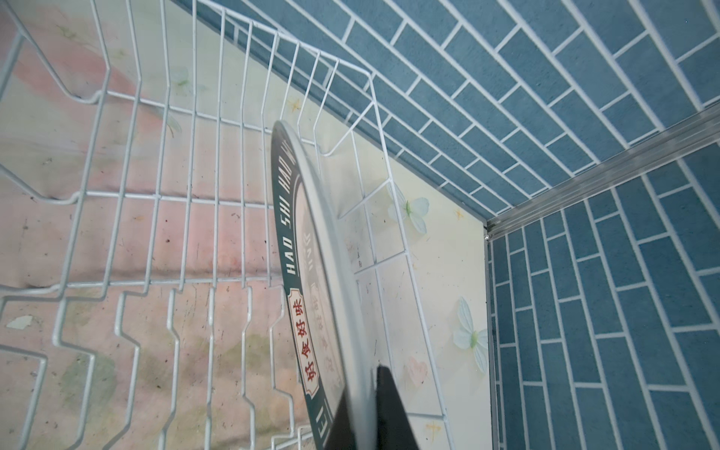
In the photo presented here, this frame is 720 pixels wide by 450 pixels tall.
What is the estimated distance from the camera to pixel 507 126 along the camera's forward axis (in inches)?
17.40

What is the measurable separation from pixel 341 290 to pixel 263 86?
430mm

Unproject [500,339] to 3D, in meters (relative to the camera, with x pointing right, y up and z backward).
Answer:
(0.275, -0.199, -0.521)

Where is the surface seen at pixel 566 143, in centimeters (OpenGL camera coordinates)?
(35.3, 15.3, -44.6)

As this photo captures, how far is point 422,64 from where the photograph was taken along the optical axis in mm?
396

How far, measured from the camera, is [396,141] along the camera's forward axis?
51.2cm

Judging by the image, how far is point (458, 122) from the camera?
0.46 meters

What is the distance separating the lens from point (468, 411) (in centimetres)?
37.8

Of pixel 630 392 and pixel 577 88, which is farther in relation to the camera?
pixel 577 88

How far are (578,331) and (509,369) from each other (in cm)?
13.8

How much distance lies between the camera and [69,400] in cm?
19.3

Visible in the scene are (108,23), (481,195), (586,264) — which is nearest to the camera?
(108,23)

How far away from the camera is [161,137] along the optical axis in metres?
0.29

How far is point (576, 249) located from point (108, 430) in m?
0.66

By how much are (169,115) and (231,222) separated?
148 mm

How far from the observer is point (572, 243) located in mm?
477

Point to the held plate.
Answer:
[311,249]

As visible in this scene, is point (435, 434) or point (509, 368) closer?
point (435, 434)
